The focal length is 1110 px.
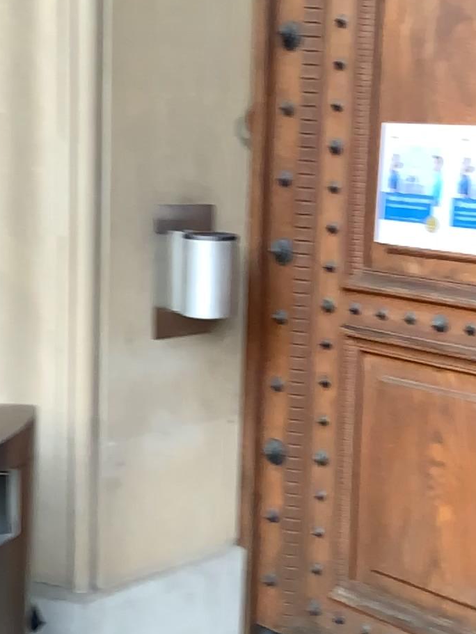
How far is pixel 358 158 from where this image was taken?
2815mm

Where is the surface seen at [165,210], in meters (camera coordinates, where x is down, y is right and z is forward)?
(-0.27, -0.18, 2.85)

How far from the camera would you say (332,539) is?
301 centimetres

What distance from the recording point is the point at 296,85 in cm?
292

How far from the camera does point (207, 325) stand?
2.92 metres

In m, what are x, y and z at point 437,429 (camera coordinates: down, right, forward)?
(0.28, 0.49, 2.73)

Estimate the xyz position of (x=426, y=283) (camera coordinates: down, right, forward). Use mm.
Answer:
(-82, 463, 2718)

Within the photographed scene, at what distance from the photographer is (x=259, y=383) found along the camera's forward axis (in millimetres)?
3041

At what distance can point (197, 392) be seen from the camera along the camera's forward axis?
301 cm

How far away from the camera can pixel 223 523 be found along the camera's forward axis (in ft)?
10.3

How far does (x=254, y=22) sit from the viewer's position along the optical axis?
9.50 feet

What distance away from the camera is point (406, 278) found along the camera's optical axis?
9.05 ft
